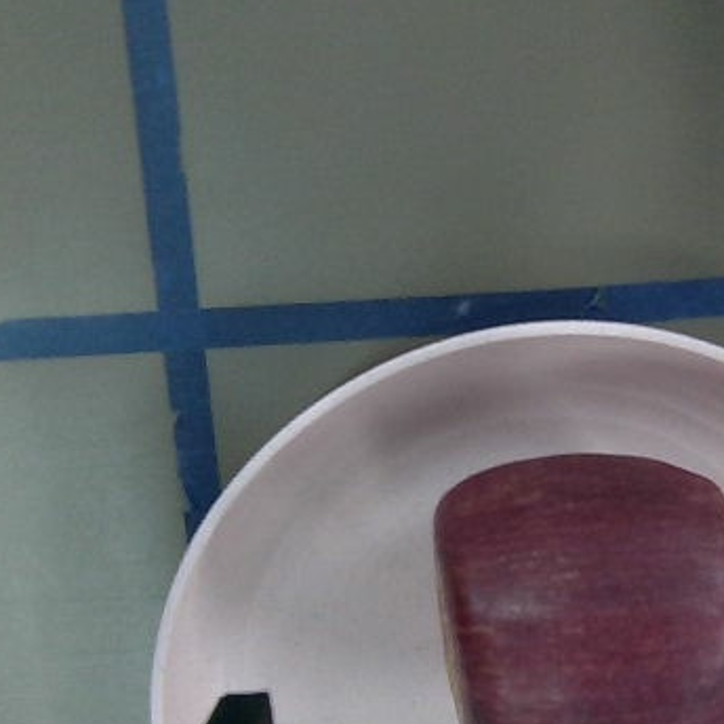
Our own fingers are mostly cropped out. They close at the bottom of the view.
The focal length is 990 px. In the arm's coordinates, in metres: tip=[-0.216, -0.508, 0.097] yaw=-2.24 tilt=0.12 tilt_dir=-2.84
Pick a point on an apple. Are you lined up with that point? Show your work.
Apple: pixel (600, 628)
Where the gripper would land: (548, 652)
Error right in the image: about 0.011 m
Error up in the image: about 0.004 m
Image right, in the arm's axes = (cos(yaw), sin(yaw)) = (cos(-2.24), sin(-2.24)) = (-0.620, -0.784)
Image up, in the arm's axes = (-sin(yaw), cos(yaw)) = (0.784, -0.620)
Move = error right * image right + error up * image up = 0.011 * (-0.620, -0.784) + 0.004 * (0.784, -0.620) = (-0.004, -0.011) m
Target = tip + move = (-0.216, -0.508) + (-0.004, -0.011) = (-0.220, -0.519) m
Length of the move = sqrt((-0.004)^2 + (-0.011)^2) = 0.012 m
Lined up (within 0.02 m)? 0.012 < 0.02, so yes
